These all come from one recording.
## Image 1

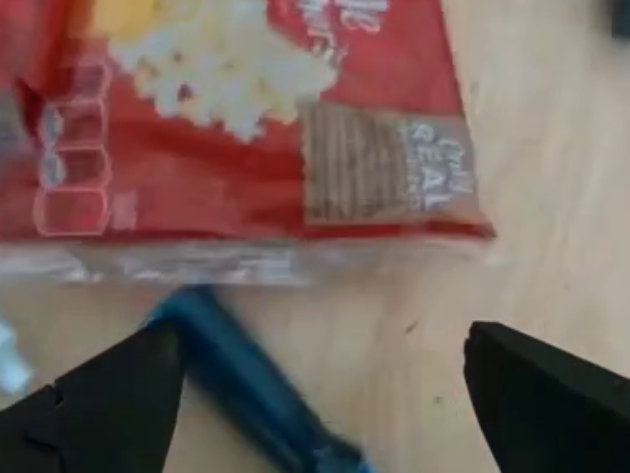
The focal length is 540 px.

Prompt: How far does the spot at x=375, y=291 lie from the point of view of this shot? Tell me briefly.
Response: Close to 14.2 cm.

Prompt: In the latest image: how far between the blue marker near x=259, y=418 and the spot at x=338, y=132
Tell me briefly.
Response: Somewhere around 6.5 cm.

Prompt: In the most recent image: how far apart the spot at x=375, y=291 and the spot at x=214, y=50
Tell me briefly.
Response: Looks like 7.1 cm.

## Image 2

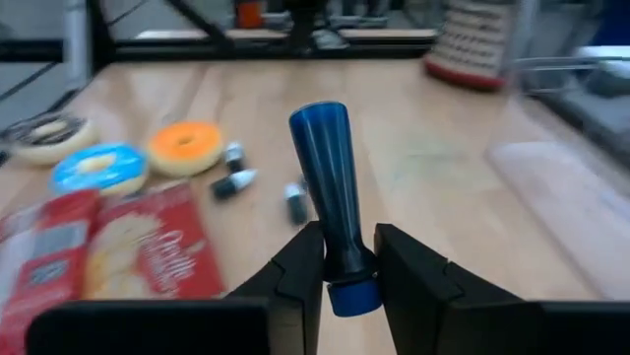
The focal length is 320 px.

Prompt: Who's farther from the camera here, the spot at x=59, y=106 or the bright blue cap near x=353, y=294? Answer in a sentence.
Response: I think the spot at x=59, y=106.

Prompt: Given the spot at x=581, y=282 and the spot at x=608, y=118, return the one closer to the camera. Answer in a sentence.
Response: The spot at x=581, y=282 is the nearer one.

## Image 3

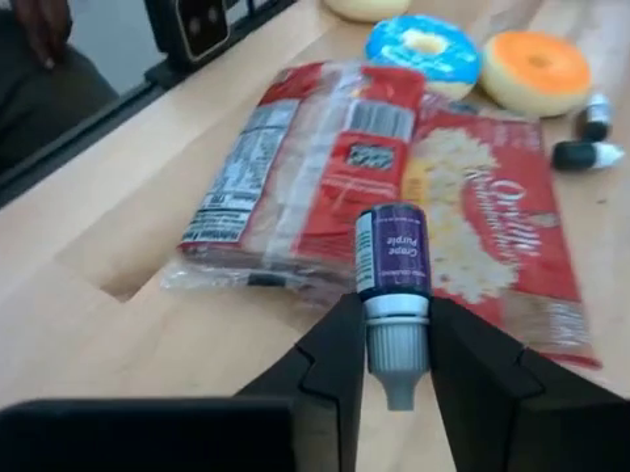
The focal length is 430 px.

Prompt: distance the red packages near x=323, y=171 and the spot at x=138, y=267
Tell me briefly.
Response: 10.4 cm

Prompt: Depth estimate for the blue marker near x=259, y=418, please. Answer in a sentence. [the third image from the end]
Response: The depth is 11.6 cm.

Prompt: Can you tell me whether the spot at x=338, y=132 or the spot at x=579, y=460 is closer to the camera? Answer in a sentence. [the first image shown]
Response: The spot at x=579, y=460 sits closer.

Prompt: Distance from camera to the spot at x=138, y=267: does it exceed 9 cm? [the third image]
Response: yes

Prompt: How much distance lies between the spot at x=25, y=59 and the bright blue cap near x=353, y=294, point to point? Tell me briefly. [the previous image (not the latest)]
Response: roughly 75.1 cm

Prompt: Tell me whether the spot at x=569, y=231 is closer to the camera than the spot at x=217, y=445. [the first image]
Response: no

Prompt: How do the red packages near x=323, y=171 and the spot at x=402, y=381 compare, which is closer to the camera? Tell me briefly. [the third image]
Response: Should be the spot at x=402, y=381.

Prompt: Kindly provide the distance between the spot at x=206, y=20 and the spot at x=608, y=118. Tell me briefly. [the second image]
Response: ~62.4 cm

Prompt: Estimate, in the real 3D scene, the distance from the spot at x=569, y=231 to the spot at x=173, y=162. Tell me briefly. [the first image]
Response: Looks like 11.7 cm.

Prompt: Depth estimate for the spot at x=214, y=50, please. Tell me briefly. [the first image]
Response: 11.7 cm.

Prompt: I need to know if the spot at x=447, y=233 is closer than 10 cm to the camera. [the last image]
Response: no

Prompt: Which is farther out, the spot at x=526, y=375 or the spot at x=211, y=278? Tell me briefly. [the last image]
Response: the spot at x=211, y=278

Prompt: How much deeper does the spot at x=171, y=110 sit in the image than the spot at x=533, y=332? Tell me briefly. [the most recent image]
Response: Estimated 10.6 cm.

